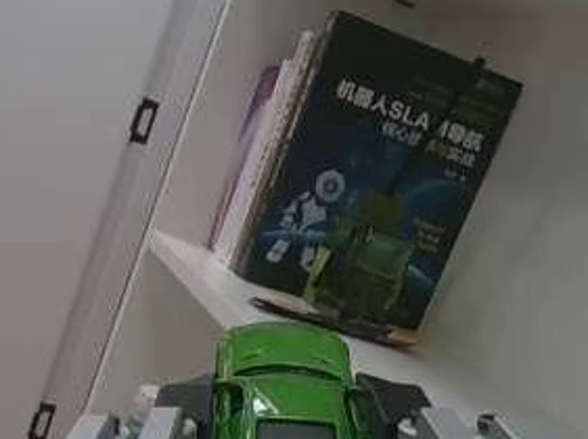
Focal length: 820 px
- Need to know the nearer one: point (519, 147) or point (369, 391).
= point (369, 391)
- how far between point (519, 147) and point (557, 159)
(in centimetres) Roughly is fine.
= 6
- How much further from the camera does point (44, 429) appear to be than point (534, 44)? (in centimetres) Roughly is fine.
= 158
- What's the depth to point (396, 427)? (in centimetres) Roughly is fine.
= 18
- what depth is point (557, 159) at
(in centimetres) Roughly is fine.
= 71
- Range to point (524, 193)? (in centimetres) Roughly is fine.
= 73
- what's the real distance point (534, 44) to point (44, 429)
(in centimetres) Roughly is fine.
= 200
